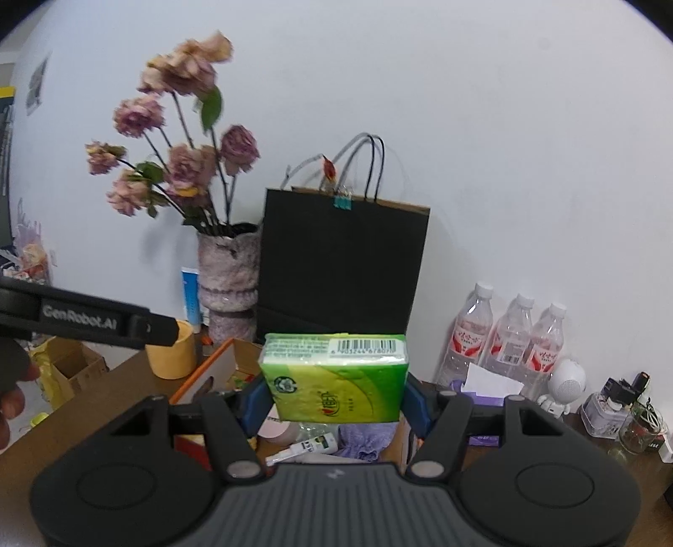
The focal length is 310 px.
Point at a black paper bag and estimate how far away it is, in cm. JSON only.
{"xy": [335, 270], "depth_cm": 45.7}
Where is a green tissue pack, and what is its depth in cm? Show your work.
Pixel: (323, 378)
Opposite edges: (265, 378), (405, 379)
Size in pixels = √((405 − 265)² + (379 − 378)²) = 140 px
Real size ≈ 5.7 cm
Distance = focal length × real size ÷ size in pixels = 310 × 5.7 ÷ 140 = 12.6 cm
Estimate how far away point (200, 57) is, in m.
0.233
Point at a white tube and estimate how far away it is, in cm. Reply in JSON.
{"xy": [326, 443], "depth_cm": 38.4}
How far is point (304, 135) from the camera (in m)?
0.508
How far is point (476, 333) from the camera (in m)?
0.478
